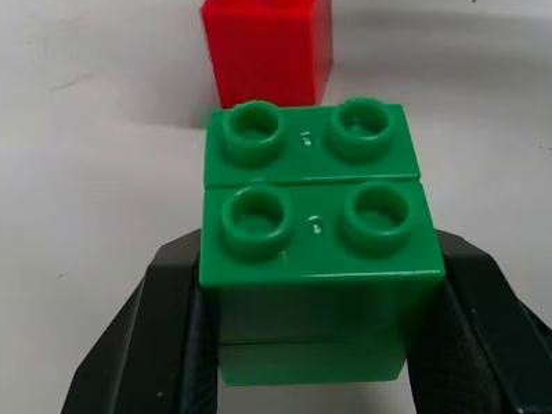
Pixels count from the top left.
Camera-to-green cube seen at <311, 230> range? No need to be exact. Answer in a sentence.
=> The estimated depth of the green cube seen at <311, 230> from the camera is 8 cm.
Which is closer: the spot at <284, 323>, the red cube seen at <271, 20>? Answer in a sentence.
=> Depth-wise, of the spot at <284, 323> and the red cube seen at <271, 20>, the nearer is the spot at <284, 323>.
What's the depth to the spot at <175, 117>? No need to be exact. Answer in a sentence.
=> From the lens, the spot at <175, 117> is about 17 cm away.
